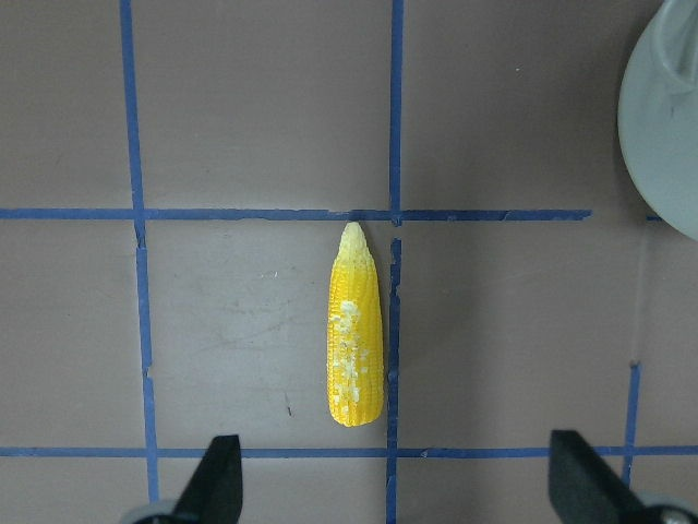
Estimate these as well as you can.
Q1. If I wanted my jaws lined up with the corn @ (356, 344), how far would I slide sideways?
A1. left by 0.011 m

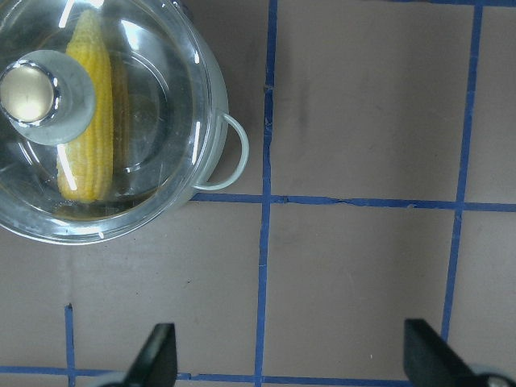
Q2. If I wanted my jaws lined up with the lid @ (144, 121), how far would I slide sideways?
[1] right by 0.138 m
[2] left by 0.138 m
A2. [2]

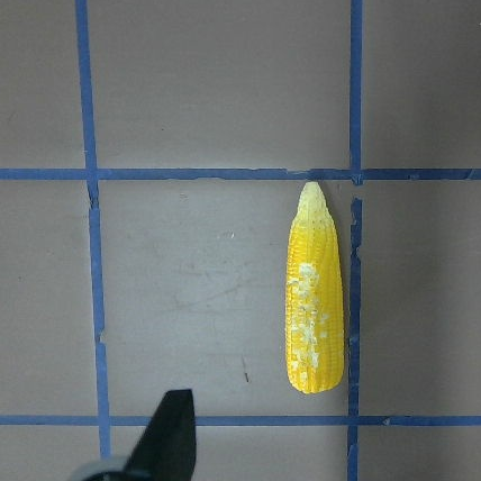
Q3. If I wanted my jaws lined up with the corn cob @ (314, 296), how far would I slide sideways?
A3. left by 0.010 m

